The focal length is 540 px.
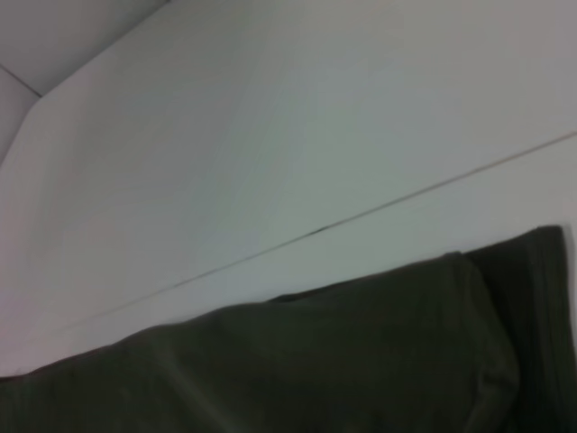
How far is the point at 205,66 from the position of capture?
0.672m

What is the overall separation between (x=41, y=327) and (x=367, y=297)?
396 mm

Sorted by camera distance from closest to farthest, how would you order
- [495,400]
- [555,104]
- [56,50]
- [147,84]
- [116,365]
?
[495,400] → [555,104] → [116,365] → [147,84] → [56,50]

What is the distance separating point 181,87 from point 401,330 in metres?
0.490

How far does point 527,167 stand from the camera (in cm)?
31.1

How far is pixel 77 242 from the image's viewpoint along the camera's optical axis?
0.626 m

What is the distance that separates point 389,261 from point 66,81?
895mm

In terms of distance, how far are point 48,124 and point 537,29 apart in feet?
2.719

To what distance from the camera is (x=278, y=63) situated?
0.561 metres

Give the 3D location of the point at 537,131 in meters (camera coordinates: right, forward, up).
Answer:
(0.142, 0.321, 0.051)

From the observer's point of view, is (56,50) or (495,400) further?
(56,50)

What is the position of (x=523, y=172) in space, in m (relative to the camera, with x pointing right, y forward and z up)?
(0.130, 0.311, 0.026)

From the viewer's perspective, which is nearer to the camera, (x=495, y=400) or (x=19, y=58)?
(x=495, y=400)

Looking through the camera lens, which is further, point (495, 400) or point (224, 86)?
point (224, 86)

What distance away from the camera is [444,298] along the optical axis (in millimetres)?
287

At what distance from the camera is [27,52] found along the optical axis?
100.9 cm

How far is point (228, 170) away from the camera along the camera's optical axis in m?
0.508

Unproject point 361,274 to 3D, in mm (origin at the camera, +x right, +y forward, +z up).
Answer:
(42, 343, -35)

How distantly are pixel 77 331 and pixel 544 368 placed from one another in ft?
1.374

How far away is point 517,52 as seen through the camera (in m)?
0.365

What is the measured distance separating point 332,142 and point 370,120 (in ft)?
0.116

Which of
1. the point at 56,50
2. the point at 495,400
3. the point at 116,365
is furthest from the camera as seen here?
the point at 56,50

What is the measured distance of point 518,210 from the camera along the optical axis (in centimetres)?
30.0
